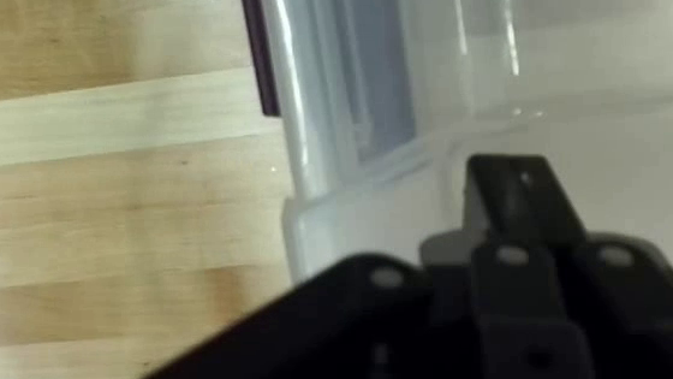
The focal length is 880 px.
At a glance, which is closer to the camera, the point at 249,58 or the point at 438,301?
the point at 438,301

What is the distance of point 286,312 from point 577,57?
0.23 meters

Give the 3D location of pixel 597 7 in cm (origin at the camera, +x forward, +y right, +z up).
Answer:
(30.7, 9.3, 6.5)

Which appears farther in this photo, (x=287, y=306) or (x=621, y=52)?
(x=621, y=52)

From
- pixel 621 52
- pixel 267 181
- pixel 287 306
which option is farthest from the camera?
pixel 267 181

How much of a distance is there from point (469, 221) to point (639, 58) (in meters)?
0.18

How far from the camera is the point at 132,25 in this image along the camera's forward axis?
33.5cm

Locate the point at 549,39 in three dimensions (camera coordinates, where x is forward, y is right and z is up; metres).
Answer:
(0.313, 0.077, 0.054)

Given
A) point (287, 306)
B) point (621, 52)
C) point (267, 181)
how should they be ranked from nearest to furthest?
point (287, 306) → point (621, 52) → point (267, 181)

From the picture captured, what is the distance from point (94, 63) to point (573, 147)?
0.19 meters

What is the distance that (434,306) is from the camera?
4.86 inches

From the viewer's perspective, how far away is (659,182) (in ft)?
1.06

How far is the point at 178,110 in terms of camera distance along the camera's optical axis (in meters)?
0.34

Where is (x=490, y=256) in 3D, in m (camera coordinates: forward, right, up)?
(0.128, 0.022, -0.010)

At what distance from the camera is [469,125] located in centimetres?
32.8

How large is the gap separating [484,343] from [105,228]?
287 millimetres

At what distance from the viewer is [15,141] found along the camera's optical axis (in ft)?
1.17

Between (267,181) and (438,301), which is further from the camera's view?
(267,181)

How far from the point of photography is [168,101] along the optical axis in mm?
343

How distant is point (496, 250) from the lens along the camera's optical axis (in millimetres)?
129

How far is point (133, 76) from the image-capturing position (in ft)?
1.12

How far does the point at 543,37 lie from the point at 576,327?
0.742ft

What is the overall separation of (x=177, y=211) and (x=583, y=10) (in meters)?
0.17
